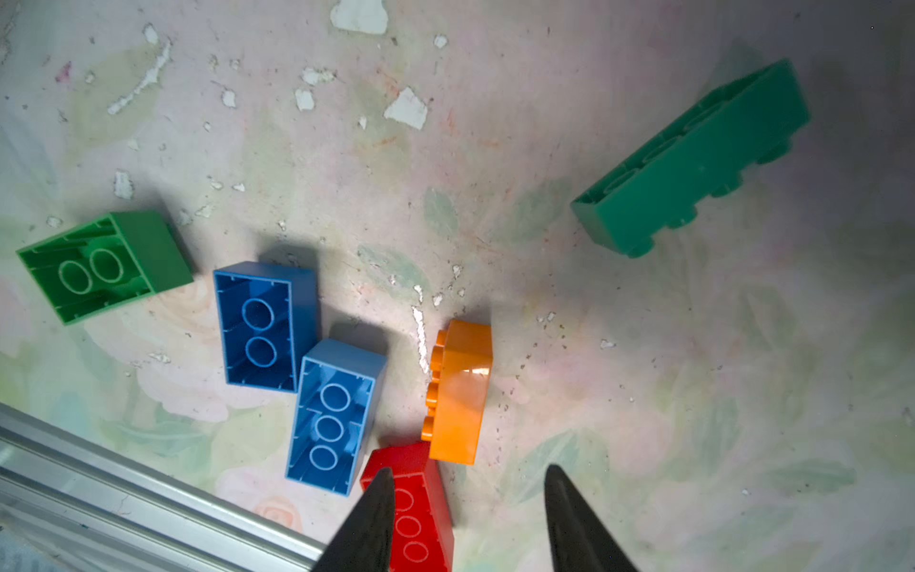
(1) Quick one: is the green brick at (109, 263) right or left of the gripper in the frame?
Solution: left
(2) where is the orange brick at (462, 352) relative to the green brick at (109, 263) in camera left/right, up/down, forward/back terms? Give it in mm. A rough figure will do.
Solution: 147 right, 33 down, 11 back
